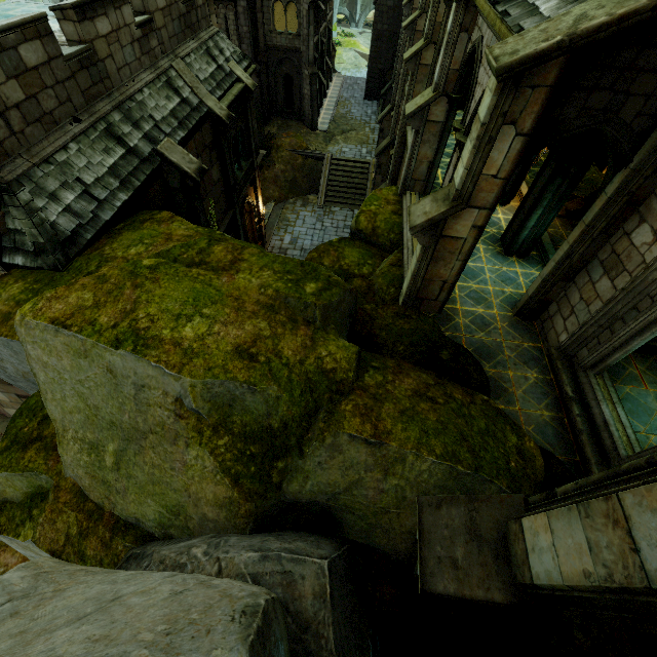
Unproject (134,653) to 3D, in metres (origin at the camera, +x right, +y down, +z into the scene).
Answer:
(-1.12, 1.88, 1.91)

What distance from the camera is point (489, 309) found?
9.11m

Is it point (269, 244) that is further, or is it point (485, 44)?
point (269, 244)

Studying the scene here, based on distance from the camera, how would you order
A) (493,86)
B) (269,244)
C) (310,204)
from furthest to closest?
(310,204)
(269,244)
(493,86)

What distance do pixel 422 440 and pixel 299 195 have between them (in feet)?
87.4

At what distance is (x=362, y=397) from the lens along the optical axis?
4.97 meters

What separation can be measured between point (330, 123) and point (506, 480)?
34.7 m

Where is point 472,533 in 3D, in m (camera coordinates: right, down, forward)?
(1.44, 2.05, 3.29)

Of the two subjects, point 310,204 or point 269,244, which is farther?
point 310,204

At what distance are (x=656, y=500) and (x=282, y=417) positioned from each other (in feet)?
12.8

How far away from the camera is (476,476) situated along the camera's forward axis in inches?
167

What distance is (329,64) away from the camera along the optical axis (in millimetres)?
34281

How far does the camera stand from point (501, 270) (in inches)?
398

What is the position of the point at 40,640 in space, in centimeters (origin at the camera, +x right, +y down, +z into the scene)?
(-185, 201, 212)

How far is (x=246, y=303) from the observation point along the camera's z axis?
5.45 meters

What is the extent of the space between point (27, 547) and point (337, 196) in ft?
87.6

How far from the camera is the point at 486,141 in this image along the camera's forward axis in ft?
17.9

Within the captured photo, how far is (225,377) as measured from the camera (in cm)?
459

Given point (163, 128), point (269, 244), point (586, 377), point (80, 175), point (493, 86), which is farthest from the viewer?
point (269, 244)

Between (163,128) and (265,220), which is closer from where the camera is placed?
(163,128)

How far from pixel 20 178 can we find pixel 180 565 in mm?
8542

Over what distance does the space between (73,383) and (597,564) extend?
6543 millimetres

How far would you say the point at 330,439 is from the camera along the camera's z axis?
4418 millimetres
